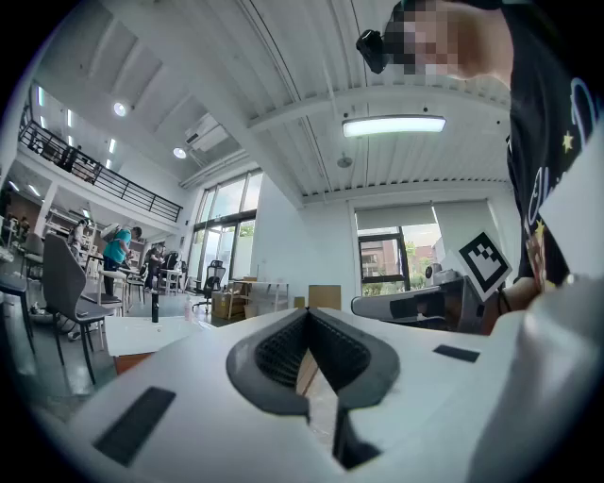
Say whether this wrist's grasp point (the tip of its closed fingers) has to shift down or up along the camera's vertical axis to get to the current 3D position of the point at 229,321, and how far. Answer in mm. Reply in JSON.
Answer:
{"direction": "down", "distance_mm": 1406}

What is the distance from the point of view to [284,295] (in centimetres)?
251.5

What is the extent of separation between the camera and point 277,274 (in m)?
2.915

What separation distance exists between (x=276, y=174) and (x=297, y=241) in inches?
55.77

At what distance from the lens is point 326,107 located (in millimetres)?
1116

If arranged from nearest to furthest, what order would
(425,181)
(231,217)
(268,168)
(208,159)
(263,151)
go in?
(263,151)
(268,168)
(425,181)
(231,217)
(208,159)

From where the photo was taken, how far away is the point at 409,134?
1397 millimetres

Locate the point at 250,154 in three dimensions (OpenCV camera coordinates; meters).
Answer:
(-0.707, -1.106, 1.641)

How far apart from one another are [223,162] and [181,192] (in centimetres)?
281.6

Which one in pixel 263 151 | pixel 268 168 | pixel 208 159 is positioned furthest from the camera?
pixel 208 159

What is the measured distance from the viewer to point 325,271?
262.3 cm

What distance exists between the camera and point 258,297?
108.13 inches

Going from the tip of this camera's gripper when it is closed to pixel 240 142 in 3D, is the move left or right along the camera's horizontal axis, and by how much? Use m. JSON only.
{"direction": "left", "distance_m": 0.792}

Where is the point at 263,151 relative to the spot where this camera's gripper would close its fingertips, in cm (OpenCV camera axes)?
(-53.8, -118.7, 153.4)

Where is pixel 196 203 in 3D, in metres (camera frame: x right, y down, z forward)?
(-4.371, -1.434, 4.889)

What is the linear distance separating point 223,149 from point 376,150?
17.072ft

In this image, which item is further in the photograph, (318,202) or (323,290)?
(318,202)

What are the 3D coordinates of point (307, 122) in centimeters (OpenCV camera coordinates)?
(3.0, -140.5, 143.6)

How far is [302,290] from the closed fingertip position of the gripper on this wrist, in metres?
2.722

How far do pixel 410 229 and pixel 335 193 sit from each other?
67.59 inches

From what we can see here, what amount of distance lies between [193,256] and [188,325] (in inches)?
199.29

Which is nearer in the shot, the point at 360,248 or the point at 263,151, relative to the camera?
the point at 263,151

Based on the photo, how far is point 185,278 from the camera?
4181 mm

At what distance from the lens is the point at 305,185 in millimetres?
2729

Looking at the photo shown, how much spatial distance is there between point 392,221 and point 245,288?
3.334 metres

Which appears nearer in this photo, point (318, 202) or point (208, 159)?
point (318, 202)

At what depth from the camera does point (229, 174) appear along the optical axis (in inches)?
183.58
